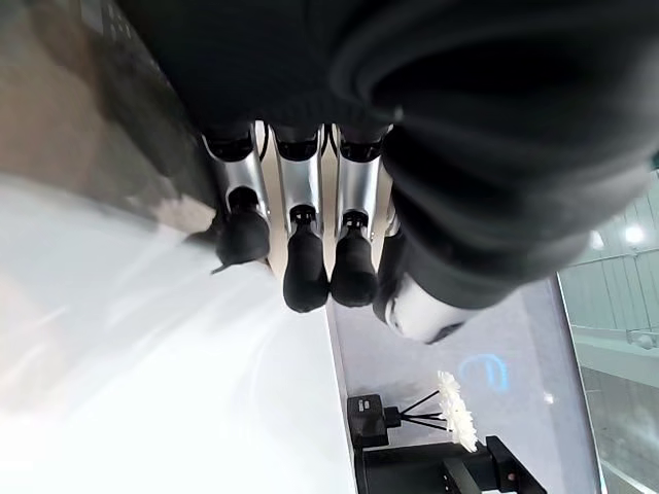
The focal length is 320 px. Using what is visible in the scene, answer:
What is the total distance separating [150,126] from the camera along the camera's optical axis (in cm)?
8.7

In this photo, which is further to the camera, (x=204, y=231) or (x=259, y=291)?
(x=259, y=291)

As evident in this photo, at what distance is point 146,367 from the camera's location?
85 millimetres

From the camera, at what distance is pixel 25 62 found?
0.189 feet

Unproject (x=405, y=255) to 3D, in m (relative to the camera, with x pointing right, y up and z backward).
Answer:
(0.021, 0.004, -0.099)

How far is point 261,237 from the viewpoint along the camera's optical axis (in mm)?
119

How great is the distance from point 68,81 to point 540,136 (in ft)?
0.291

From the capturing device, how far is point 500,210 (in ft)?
0.202

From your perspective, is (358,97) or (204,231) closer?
(358,97)

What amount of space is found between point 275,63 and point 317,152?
57 millimetres

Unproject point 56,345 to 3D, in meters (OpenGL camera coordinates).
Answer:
(-0.053, -0.015, -0.061)

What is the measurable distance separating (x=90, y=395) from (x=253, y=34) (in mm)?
78

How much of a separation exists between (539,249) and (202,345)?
105mm

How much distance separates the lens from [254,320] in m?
0.155

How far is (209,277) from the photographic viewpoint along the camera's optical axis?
11.5cm

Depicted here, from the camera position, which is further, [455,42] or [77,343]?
[77,343]

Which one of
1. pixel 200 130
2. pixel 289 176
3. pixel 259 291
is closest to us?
pixel 200 130

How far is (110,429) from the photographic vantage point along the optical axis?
7.2cm

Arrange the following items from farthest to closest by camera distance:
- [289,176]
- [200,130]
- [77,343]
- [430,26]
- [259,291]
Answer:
[259,291]
[289,176]
[200,130]
[77,343]
[430,26]

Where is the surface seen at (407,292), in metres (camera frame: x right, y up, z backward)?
(0.023, -0.008, -0.106)

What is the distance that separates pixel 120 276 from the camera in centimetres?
7.7
